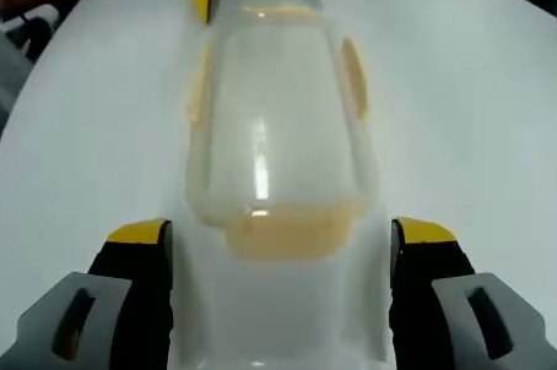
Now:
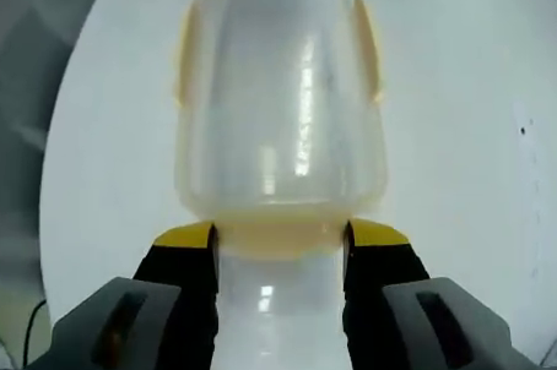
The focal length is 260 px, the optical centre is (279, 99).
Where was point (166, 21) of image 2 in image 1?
[82, 151]
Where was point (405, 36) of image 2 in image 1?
[456, 154]
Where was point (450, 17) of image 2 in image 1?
[499, 102]
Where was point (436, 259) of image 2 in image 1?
out of view
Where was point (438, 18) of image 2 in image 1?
[488, 110]
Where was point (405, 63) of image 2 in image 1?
[460, 203]
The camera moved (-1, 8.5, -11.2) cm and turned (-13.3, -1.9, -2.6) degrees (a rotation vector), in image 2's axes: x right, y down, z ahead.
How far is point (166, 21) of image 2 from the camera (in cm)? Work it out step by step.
Match in image 1: (82, 151)
Lens distortion: too large to triangulate
Estimated depth ≈ 26.6 cm
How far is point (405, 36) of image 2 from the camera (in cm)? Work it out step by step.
Match in image 1: (456, 154)
Lens distortion: too large to triangulate
Estimated depth ≈ 27.5 cm
